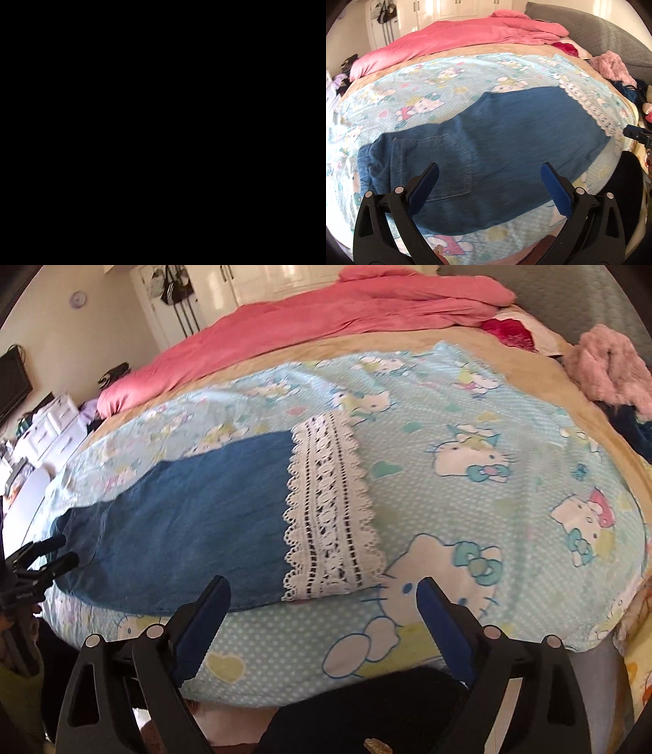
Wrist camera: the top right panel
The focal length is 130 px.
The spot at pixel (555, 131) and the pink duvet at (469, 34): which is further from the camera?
the pink duvet at (469, 34)
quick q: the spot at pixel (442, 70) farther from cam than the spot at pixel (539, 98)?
yes
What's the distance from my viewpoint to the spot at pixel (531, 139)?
about 191 millimeters
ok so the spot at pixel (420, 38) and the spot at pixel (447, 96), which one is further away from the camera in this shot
the spot at pixel (420, 38)
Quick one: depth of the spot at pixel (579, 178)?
about 160 millimeters
